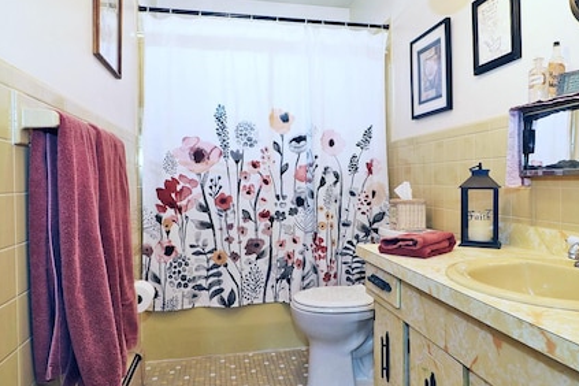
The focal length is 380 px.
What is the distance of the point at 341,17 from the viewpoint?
3.09m

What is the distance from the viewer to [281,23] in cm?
223

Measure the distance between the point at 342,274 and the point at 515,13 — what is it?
1565 millimetres

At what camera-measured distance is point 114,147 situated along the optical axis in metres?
1.22

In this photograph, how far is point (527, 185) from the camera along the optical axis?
1.34 meters

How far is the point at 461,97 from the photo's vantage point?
172 cm

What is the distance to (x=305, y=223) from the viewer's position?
7.47ft

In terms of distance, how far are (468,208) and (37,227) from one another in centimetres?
144

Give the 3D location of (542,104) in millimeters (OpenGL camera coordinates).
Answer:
(818, 286, -1210)

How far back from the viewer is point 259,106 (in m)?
2.21

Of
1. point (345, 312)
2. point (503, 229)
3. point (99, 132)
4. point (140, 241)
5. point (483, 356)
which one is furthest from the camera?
point (140, 241)

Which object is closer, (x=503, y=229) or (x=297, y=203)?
(x=503, y=229)

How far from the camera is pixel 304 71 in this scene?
227cm

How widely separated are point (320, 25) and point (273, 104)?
0.57 m

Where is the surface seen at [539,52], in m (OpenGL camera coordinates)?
(0.87, 0.49, -1.31)

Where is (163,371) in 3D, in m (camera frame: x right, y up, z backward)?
(-0.69, -0.98, -2.15)

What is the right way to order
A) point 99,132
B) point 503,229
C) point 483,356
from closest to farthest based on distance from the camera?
point 483,356, point 99,132, point 503,229

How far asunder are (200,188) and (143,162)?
336mm

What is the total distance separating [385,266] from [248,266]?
110 cm

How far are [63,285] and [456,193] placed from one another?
60.7 inches

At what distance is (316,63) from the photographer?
2.26m

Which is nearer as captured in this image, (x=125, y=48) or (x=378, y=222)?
(x=125, y=48)
